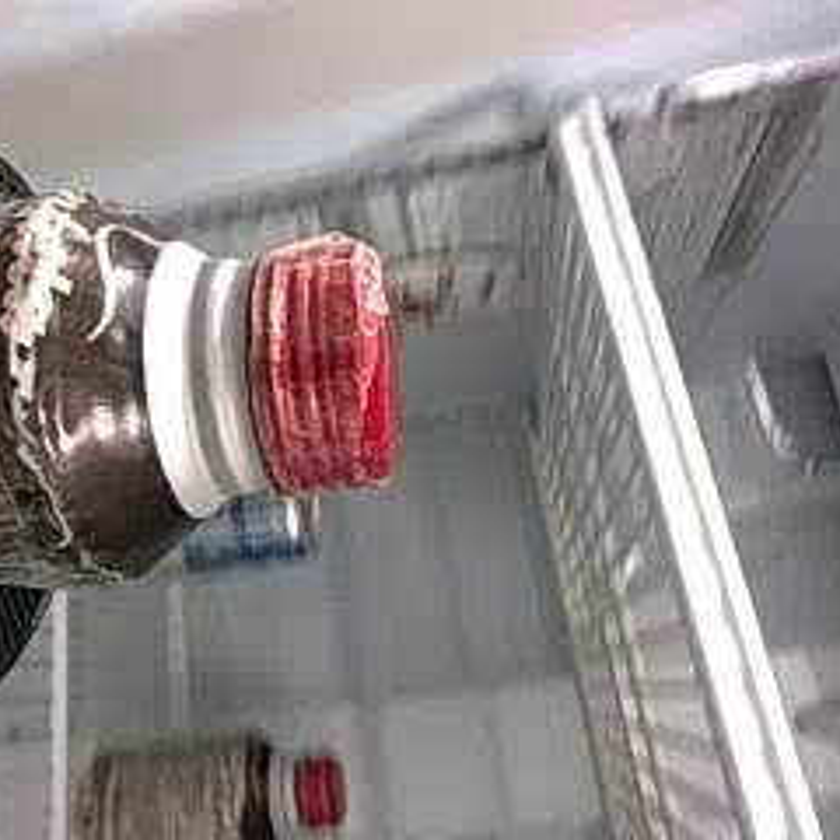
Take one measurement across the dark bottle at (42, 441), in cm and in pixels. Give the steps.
True size ≈ 6.0 cm
Endpoints: (42, 197), (42, 586)
Size in pixels = 586 − 197 = 389 px
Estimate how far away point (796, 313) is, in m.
0.45
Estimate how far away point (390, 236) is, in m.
0.34
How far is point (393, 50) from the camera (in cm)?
24.7
